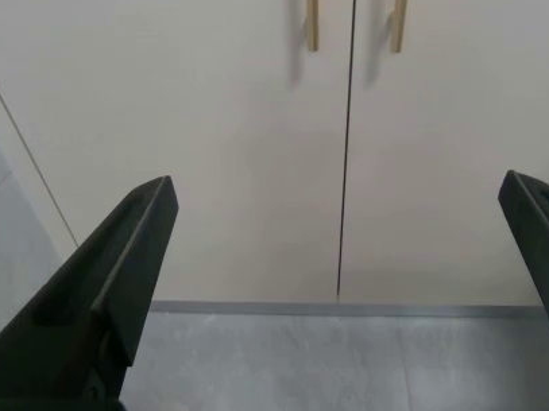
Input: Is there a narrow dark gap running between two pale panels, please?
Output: Yes, there is.
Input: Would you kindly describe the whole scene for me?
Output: Two plain, light-coloured doors with slim gold-toned handles fill most of the view, and they appear to be closed. A grey, tile-like surface lies along the bottom, with a grey strip where it meets the doors. Black gripper fingers reach in from the left and right edges.
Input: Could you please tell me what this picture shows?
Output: It shows a pair of pale cabinet doors above a grey surface, with two dark gripper fingers at the sides of the view.
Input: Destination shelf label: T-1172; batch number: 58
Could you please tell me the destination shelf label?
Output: The destination shelf label is T-1172.
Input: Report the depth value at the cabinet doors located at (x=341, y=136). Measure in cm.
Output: 48.5 centimeters.
